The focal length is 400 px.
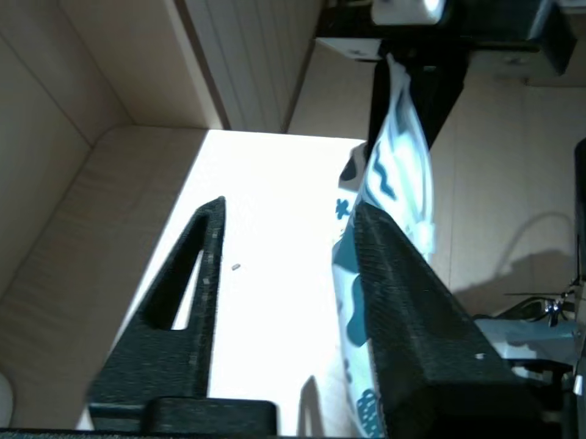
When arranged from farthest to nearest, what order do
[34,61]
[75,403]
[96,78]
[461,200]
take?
[461,200], [96,78], [34,61], [75,403]

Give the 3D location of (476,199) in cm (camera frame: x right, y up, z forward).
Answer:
(54.5, 5.9, 124.5)

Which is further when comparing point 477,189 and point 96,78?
point 477,189

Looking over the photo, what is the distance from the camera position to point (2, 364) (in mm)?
350

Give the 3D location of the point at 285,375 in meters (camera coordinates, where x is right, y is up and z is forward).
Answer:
(-0.007, -0.125, 0.317)

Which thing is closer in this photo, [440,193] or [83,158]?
[83,158]

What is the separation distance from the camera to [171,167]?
0.453 meters

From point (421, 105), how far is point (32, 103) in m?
0.397

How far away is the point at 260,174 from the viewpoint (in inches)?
16.91

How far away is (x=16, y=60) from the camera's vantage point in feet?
1.212

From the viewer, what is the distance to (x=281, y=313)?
0.345 meters

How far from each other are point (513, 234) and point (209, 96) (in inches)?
41.22

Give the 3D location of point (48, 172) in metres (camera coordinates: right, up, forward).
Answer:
(-0.281, 0.054, 0.428)

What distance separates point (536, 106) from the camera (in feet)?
4.625

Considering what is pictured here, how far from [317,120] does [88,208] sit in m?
1.234

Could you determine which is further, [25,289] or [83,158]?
[83,158]

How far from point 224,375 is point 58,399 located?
15.2 centimetres

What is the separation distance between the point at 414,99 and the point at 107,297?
32.7 cm

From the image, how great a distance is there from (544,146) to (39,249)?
142.7cm

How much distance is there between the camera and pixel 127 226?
16.39 inches

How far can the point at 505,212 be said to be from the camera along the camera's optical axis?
1215 mm

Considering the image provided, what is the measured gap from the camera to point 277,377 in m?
0.316

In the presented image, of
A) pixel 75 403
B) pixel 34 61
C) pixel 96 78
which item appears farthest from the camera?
pixel 96 78
